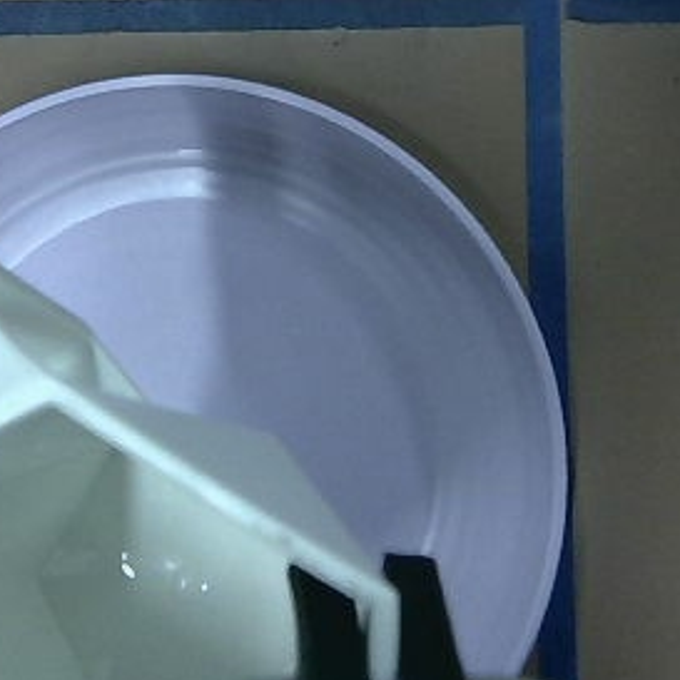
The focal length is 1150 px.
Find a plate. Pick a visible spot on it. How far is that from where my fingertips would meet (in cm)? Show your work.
Where the fingertips would meet: pixel (377, 614), depth: about 16.0 cm
Plate: pixel (285, 277), depth: about 31.0 cm
Forward = object depth - fingertip depth = 31.0 - 16.0 = 15.0 cm
Right of the fingertips: about -1.4 cm
Down from the fingertips: about -3.6 cm
Straight-line distance = sqrt(forward^2 + right^2 + down^2) = sqrt(15.0^2 + (-1.4)^2 + (-3.6)^2) = 15.5 cm
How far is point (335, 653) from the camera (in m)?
0.130
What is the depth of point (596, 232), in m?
0.310
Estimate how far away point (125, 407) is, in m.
0.161
